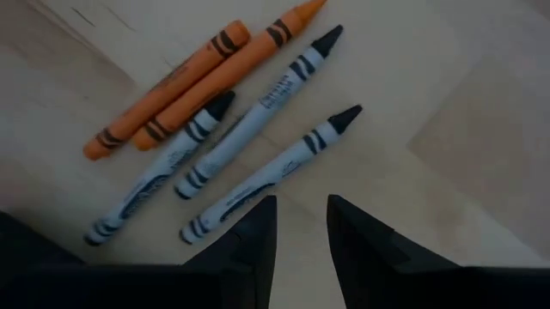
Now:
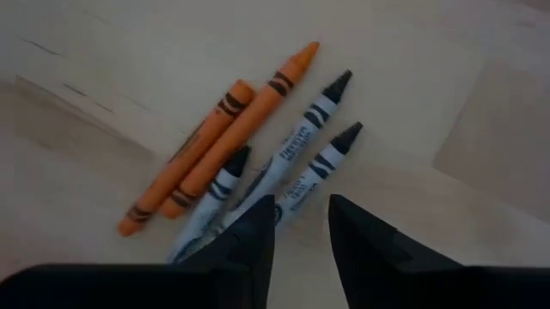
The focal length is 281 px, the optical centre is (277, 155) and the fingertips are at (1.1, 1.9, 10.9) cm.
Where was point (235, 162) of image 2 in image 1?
[218, 105]
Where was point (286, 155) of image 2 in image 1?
[265, 102]
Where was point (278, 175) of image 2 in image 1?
[254, 122]
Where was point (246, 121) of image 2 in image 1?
[236, 65]
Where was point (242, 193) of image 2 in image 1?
[218, 137]
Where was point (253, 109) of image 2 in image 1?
[245, 53]
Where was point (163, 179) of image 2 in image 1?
[140, 109]
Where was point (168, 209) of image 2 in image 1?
[140, 139]
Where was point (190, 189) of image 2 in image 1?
[166, 123]
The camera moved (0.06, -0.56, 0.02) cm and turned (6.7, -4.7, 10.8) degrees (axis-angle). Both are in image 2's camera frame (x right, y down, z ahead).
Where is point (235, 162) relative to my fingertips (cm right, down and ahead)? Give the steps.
In image 1: (218, 105)
Lens distortion: small
With the camera's turn undone = (218, 105) rotated by (-6.7, 4.7, -10.8) degrees = (237, 148)
Shift in y = 148 − 162 = -14 px
Pixels from centre = 148 − 155 = -7 px
Depth = (focal length × move down − pixels from centre × move ahead) / shift = (281 × (-0.56) − (-7) × 0.02) / (-14) = (-157.36 − (-0.14)) / (-14) = -157.22 / (-14) = 11.2 cm
Right of the camera = (x − centre x) × depth / focal length = (235 − 277) × 11.2 / 281 = -1.7 cm
Down from the camera = (y − centre y) × depth / focal length = (162 − 155) × 11.2 / 281 = 0.3 cm
Offset = (right, down, depth) − fingertips = (-1.7, 0.3, 11.2) − (1.1, 1.9, 10.9) = (-2.8, -1.6, 0.3) cm
Is that point where the fingertips would close? maybe
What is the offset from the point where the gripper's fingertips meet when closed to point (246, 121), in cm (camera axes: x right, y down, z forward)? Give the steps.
In image 1: (236, 65)
Lens distortion: small
With the camera's turn undone = (236, 65) rotated by (-6.7, 4.7, -10.8) degrees = (248, 107)
Shift in y = 107 − 121 = -14 px
Pixels from centre = 107 − 155 = -48 px
Depth = (focal length × move down − pixels from centre × move ahead) / shift = (281 × (-0.56) − (-48) × 0.02) / (-14) = (-157.36 − (-0.96)) / (-14) = -156.4 / (-14) = 11.2 cm
Right of the camera = (x − centre x) × depth / focal length = (246 − 277) × 11.2 / 281 = -1.2 cm
Down from the camera = (y − centre y) × depth / focal length = (121 − 155) × 11.2 / 281 = -1.4 cm
Offset = (right, down, depth) − fingertips = (-1.2, -1.4, 11.2) − (1.1, 1.9, 10.9) = (-2.3, -3.3, 0.3) cm
Is that point where the fingertips would close? no
